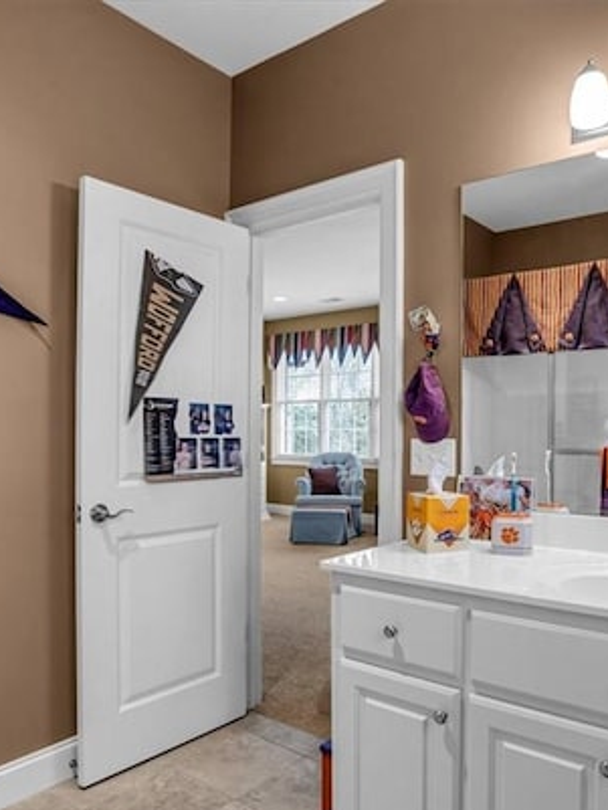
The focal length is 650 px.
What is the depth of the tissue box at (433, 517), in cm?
189.1
